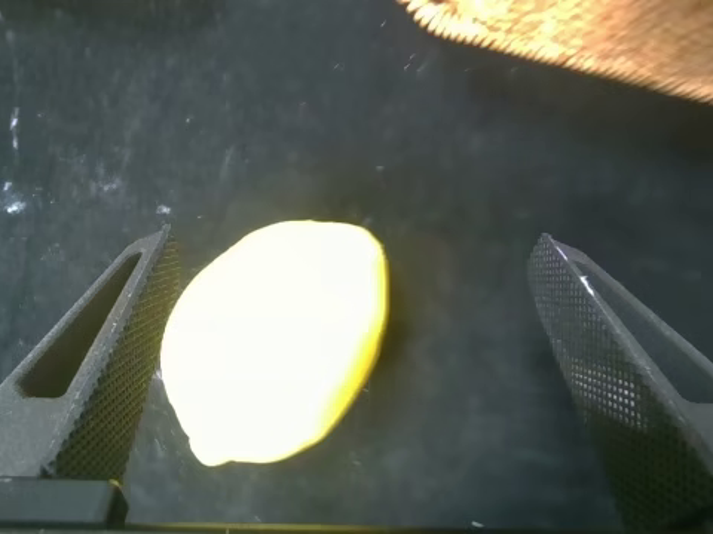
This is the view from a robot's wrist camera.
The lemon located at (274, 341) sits 14 cm from the camera.
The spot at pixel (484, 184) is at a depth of 19 cm.
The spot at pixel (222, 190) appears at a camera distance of 19 cm.
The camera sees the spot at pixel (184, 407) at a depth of 14 cm.
